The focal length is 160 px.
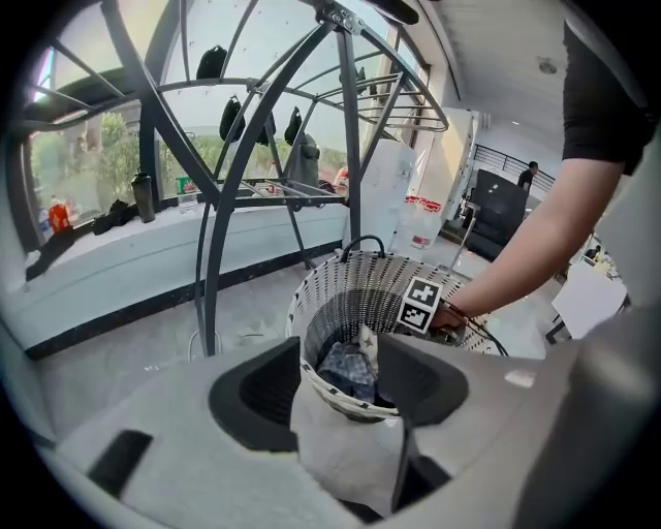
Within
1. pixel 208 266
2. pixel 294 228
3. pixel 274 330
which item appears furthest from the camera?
pixel 294 228

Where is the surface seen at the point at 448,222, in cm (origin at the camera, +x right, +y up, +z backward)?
(207.3, 70.9, -244.3)

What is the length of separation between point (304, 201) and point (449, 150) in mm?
2287

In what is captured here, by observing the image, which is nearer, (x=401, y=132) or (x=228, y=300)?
(x=228, y=300)

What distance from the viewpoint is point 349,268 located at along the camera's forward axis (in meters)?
0.436

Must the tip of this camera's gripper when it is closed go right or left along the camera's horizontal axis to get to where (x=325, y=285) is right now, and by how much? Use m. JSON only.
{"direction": "left", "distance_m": 0.031}

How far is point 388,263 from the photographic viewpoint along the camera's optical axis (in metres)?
0.446

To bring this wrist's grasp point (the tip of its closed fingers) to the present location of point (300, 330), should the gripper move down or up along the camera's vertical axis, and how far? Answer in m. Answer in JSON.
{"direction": "down", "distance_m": 0.080}

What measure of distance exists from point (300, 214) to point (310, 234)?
0.535 feet

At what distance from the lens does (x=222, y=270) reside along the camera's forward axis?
0.670m

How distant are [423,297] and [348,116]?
1.389 ft

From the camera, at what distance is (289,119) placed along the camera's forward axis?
780 millimetres

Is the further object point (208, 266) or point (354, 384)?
point (354, 384)

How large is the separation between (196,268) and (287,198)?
0.548m

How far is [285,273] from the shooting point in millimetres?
905

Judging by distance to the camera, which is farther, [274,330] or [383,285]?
[274,330]

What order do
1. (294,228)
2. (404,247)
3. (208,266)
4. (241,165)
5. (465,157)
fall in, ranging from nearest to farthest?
1. (241,165)
2. (208,266)
3. (294,228)
4. (404,247)
5. (465,157)

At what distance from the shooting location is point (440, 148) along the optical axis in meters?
1.517

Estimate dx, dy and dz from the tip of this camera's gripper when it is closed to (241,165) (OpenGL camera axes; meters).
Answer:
(-0.128, 0.176, -0.054)

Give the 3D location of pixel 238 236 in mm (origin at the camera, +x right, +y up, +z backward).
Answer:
(-449, 118, -652)

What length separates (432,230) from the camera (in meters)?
1.162

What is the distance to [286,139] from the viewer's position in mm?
844

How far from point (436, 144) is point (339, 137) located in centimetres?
143.4

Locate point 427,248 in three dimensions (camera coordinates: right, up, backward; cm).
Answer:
(80.0, 11.3, -124.4)

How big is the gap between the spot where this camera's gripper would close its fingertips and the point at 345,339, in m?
0.495

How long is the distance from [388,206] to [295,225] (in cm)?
59.3

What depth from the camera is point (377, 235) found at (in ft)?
3.369
